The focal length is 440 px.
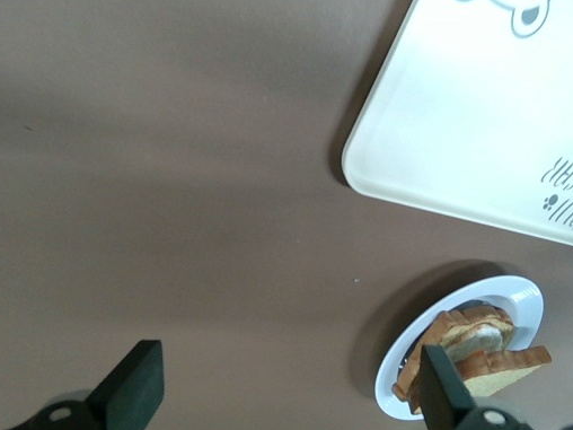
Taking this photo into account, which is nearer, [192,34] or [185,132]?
[192,34]

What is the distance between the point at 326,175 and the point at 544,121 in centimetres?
21.2

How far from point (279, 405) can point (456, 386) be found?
1.285ft

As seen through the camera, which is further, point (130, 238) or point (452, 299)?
point (452, 299)

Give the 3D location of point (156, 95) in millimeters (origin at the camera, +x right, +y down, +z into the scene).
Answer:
(-78, -73, 269)

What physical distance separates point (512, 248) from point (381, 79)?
0.906 feet

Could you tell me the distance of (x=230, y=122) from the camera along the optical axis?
29.2 centimetres

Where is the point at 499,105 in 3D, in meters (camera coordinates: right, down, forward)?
(0.178, -0.091, 0.349)

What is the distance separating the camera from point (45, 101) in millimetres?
253

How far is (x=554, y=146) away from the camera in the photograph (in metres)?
0.396

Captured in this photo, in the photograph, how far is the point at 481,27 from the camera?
0.305 meters

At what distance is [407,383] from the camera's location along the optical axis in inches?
18.01

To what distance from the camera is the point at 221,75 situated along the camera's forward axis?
274mm

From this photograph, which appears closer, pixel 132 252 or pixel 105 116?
pixel 105 116

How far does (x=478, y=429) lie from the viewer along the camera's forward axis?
0.329ft

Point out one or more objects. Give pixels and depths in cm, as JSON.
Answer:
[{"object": "sandwich", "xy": [474, 348], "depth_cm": 45.2}]

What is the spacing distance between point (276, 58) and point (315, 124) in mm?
56

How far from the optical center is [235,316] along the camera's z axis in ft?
1.265
